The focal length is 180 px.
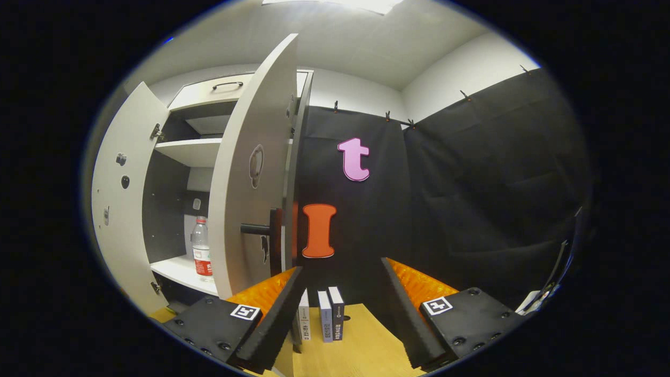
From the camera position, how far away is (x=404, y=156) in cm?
95.3

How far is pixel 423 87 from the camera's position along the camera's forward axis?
1.286 m

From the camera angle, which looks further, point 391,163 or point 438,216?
point 391,163

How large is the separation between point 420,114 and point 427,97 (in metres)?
0.222

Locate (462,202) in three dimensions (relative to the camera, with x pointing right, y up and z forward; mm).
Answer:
(589, -68, 632)

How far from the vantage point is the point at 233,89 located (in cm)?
35.0

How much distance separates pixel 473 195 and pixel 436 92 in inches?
48.01

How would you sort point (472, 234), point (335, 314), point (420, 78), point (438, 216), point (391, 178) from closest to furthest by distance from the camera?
point (335, 314), point (472, 234), point (438, 216), point (391, 178), point (420, 78)

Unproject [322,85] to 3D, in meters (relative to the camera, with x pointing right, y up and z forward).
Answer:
(-0.123, 1.116, 1.348)

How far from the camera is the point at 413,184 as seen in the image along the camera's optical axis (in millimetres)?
920

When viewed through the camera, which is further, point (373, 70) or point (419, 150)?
point (373, 70)

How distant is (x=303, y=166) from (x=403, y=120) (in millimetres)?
819

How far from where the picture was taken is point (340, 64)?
4.596 ft

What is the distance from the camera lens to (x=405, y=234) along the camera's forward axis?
86.3 centimetres

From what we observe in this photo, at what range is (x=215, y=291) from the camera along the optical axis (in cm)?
29.1

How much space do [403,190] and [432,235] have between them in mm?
326

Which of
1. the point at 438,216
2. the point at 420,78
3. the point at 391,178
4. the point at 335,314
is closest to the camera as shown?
the point at 335,314

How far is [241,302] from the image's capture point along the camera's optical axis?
0.071 m

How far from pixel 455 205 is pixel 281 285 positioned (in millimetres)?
828

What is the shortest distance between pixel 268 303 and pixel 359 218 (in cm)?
78.1

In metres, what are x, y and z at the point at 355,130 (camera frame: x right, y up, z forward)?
(0.118, 0.388, 0.941)

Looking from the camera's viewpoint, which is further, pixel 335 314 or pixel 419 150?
pixel 419 150

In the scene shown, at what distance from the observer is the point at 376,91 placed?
58.28 inches
